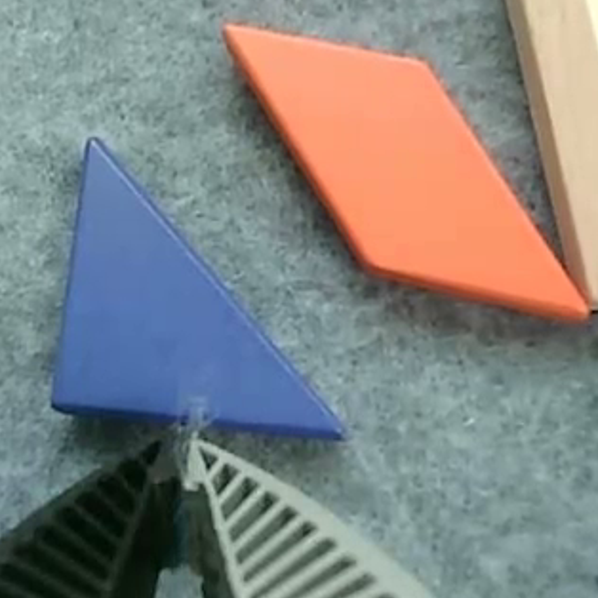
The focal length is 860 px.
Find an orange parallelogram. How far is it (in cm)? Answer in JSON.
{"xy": [402, 170], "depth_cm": 13.4}
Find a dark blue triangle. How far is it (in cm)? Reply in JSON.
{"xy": [164, 332], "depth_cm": 13.3}
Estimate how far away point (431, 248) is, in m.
0.132
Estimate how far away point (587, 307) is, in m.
0.130
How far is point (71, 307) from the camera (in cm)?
13.5
